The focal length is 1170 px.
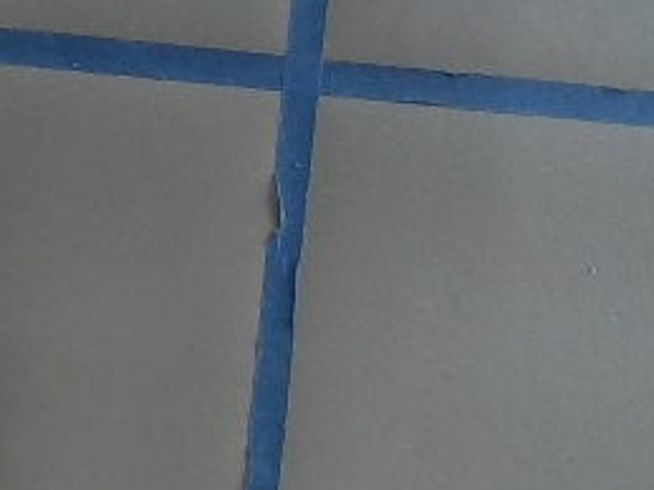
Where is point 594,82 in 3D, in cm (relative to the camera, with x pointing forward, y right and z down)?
(35.2, 7.5, -4.6)

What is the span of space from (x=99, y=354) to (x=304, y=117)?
0.291 ft

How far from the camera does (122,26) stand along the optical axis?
0.33 m

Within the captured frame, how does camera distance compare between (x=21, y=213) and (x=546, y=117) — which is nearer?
(x=21, y=213)

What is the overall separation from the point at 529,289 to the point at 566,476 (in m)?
0.05

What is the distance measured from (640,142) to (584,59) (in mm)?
29

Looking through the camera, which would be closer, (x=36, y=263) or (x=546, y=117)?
(x=36, y=263)

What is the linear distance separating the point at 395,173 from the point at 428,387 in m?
0.06

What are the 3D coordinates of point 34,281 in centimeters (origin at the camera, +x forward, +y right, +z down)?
(32.0, -8.2, 1.0)

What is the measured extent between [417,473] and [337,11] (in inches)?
5.24

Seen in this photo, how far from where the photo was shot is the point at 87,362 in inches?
12.67

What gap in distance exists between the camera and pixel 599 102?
13.87 inches

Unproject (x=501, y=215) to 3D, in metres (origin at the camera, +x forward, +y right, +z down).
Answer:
(0.345, 0.049, -0.008)

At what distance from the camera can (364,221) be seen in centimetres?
33.8

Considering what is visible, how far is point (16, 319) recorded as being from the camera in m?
0.32

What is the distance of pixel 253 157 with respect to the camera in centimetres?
33.4

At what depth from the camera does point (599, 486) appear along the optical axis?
0.35m

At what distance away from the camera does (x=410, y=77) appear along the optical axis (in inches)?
13.50

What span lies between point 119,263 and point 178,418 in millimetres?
47

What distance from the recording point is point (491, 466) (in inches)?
13.41
